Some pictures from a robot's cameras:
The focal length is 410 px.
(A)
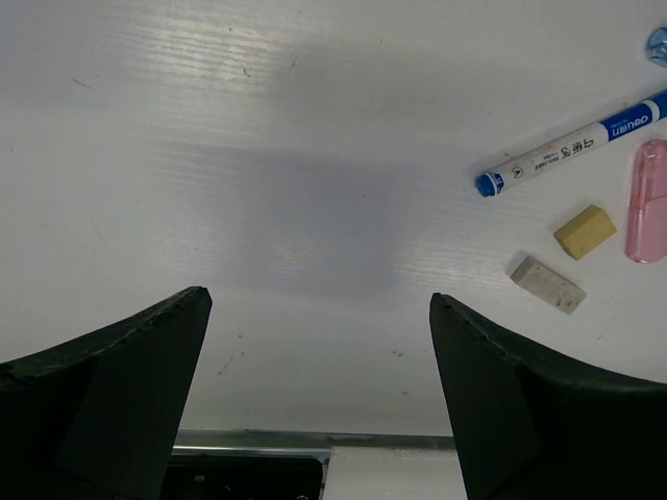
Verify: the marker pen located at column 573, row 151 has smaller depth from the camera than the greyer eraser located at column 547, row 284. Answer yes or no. Yes.
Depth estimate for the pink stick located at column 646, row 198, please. Around 26.9 cm.
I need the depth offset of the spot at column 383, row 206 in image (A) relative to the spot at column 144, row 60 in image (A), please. Around 4.5 cm.
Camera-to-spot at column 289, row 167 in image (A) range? Around 24.8 cm.
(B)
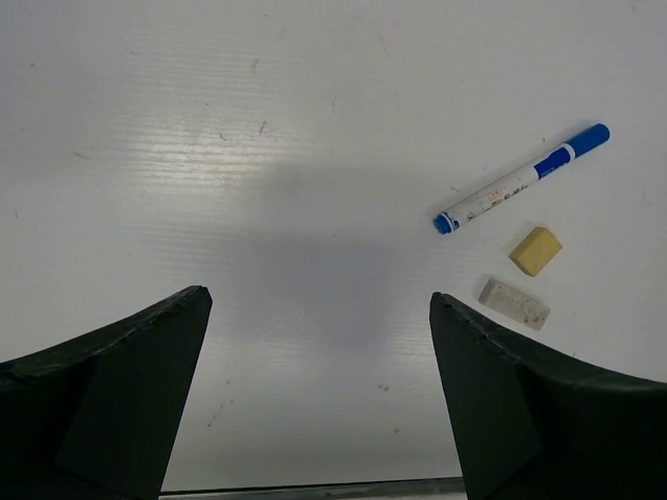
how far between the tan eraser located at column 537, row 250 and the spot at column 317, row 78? Around 20.2 cm.
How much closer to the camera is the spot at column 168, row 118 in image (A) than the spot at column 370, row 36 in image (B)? 4.1 cm.
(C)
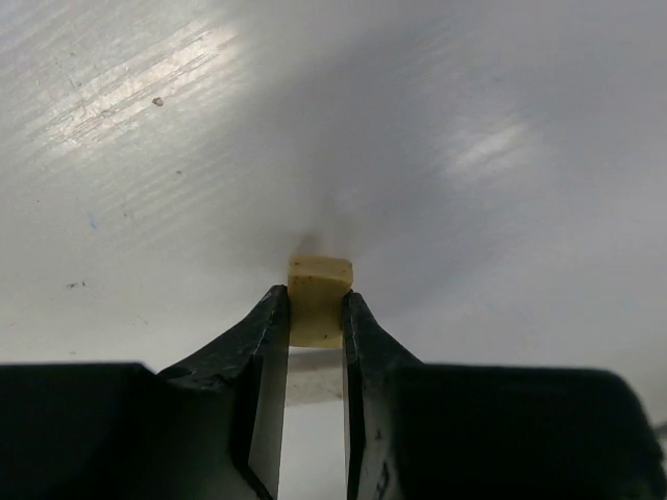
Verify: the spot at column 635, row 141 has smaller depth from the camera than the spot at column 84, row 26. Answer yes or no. No.
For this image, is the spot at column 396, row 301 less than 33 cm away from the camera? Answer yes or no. Yes.
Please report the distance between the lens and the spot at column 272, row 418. Around 5.8 cm.
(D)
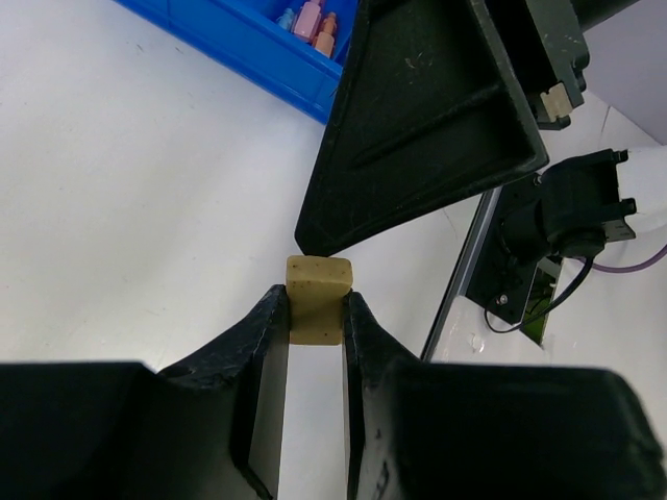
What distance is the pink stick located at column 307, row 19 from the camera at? Around 45.6 cm.
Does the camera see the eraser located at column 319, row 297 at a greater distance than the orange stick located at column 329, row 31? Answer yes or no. No.
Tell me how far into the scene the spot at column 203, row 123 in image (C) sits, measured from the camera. Around 12.7 cm.
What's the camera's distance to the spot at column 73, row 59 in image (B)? Around 24.8 cm.
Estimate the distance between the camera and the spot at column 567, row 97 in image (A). Around 24.6 cm.
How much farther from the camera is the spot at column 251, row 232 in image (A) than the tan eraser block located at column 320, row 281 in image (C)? 12.4 cm.
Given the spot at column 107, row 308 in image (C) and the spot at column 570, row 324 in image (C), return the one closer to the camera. The spot at column 107, row 308 in image (C).
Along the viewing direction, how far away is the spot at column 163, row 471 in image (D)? Around 4.5 cm.
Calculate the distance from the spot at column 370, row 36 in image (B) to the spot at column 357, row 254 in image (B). Around 14.8 cm.
